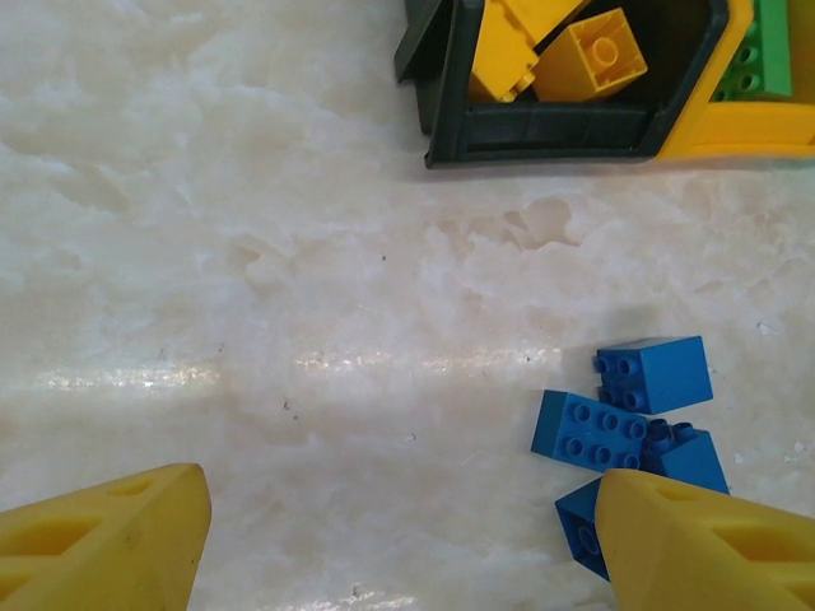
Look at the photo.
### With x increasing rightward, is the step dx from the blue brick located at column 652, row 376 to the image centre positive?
No.

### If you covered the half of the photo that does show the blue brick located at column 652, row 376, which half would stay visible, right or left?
Left.

